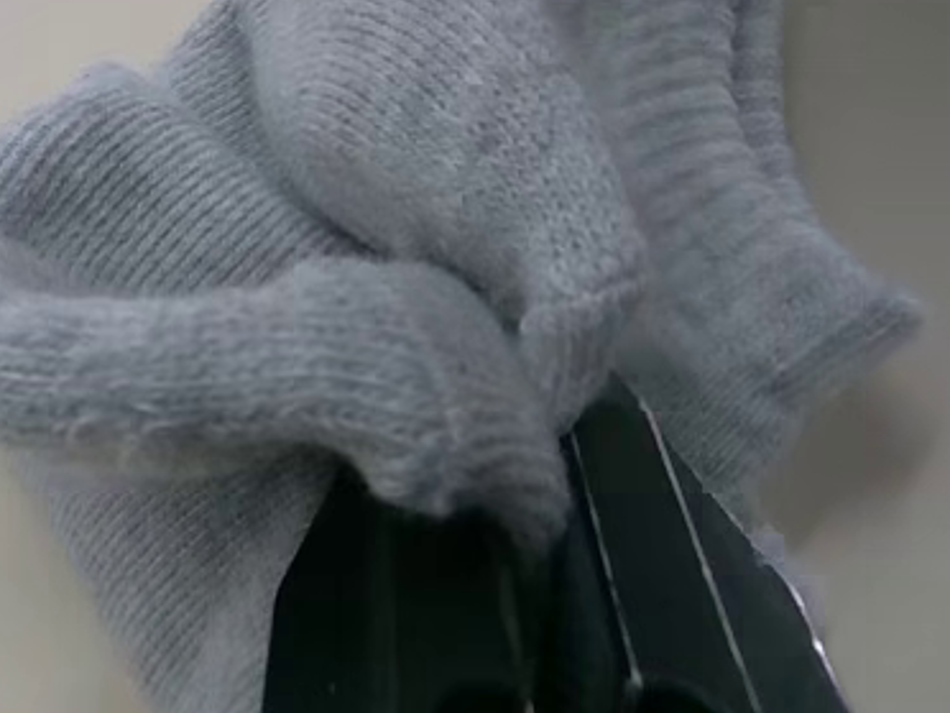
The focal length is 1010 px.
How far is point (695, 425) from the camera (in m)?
0.091
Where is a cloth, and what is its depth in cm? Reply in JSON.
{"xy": [458, 167], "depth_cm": 7.9}
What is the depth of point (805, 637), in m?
0.061
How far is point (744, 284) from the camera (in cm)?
9.4
